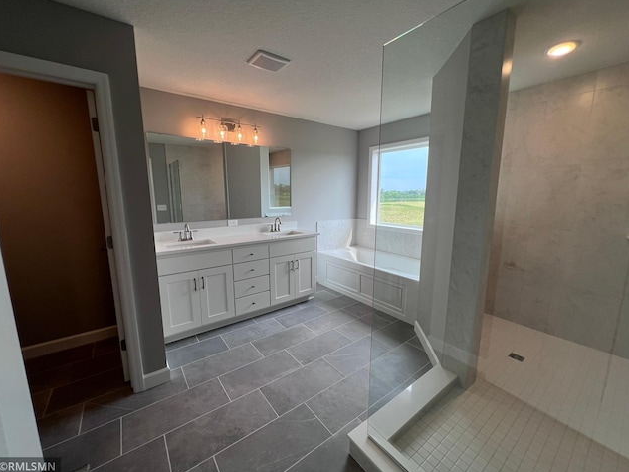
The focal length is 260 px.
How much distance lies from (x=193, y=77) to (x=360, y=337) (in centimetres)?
283

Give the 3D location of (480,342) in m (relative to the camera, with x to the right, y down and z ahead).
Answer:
(1.22, 0.78, 1.95)

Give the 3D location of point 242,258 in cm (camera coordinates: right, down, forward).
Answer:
(-74, 23, 271)

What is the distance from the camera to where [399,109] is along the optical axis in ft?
10.1

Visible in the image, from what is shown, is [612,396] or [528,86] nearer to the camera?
[612,396]

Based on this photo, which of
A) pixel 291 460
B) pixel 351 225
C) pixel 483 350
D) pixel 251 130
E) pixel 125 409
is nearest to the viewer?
pixel 291 460

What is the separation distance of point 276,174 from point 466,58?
235 cm

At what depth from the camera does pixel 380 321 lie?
112 inches

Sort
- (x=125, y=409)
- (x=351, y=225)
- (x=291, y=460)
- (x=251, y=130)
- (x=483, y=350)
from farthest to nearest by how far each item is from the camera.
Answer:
(x=351, y=225), (x=251, y=130), (x=483, y=350), (x=125, y=409), (x=291, y=460)

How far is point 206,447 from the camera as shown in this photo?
146 centimetres

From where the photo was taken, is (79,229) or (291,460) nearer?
(291,460)

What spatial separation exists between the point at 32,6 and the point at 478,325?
3121 millimetres

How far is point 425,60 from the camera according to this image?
2.05 m

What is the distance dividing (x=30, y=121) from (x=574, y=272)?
4.57 meters

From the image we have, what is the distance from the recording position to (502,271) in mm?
2639

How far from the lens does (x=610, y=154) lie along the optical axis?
1951 millimetres

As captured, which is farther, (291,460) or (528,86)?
(528,86)

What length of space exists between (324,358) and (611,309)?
2219 mm

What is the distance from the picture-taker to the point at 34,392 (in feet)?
6.02

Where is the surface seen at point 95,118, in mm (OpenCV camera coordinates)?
(-1339, -714, 1611)

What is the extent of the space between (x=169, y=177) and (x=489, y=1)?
2.88m

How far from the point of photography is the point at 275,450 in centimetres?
145

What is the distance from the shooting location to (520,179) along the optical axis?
8.11ft
